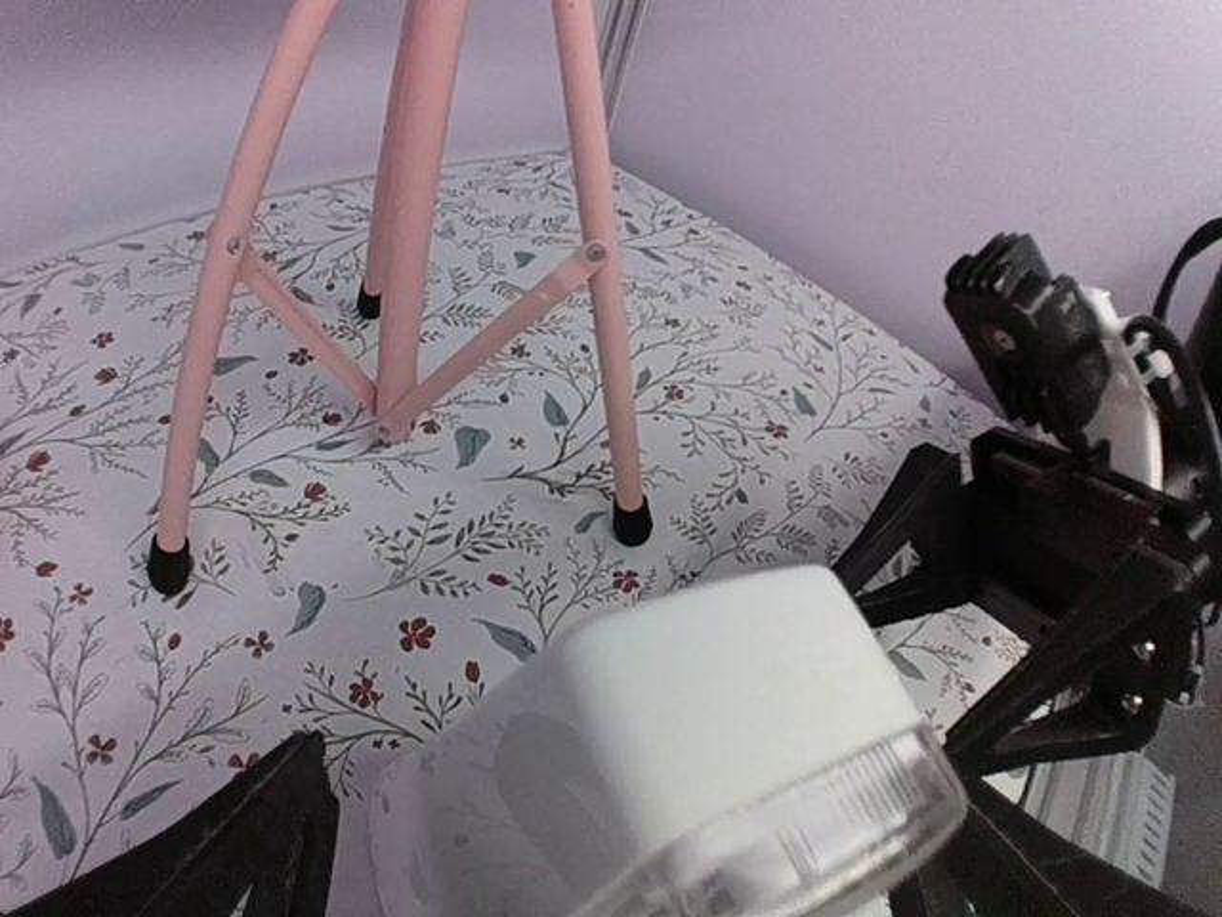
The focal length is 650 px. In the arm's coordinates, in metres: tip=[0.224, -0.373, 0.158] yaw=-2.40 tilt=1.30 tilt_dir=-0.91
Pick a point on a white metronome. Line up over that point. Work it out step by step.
White metronome: at (718, 753)
Going straight down, the gripper lands at: (607, 779)
Offset right in the image ≈ -0.002 m
Offset up in the image ≈ -0.013 m (as if seen from straight overhead; perspective puts the point's pixel above the landing spot)
Image right, in the arm's axes = (cos(yaw), sin(yaw)) = (cos(-2.40), sin(-2.40)) = (-0.737, -0.675)
Image up, in the arm's axes = (-sin(yaw), cos(yaw)) = (0.675, -0.737)
Move = offset right * image right + offset up * image up = -0.002 * (-0.737, -0.675) + (-0.013) * (0.675, -0.737) = (-0.007, 0.011) m
Target = tip + move = (0.224, -0.373) + (-0.007, 0.011) = (0.217, -0.362) m
Length of the move = sqrt((-0.007)^2 + 0.011^2) = 0.013 m
Already lined up (within 0.02 m)? 0.013 < 0.02, so yes
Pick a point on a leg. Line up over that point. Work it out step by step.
Leg: at (596, 172)
Going straight down, the gripper lands at: (607, 779)
Offset right in the image ≈ -0.011 m
Offset up in the image ≈ 0.188 m
Image right, in the arm's axes = (cos(yaw), sin(yaw)) = (cos(-2.40), sin(-2.40)) = (-0.737, -0.675)
Image up, in the arm's axes = (-sin(yaw), cos(yaw)) = (0.675, -0.737)
Move = offset right * image right + offset up * image up = -0.011 * (-0.737, -0.675) + 0.188 * (0.675, -0.737) = (0.135, -0.131) m
Target = tip + move = (0.224, -0.373) + (0.135, -0.131) = (0.359, -0.504) m
Length of the move = sqrt(0.135^2 + (-0.131)^2) = 0.188 m
Already lined up (within 0.02 m)? 0.188 >= 0.02, so no
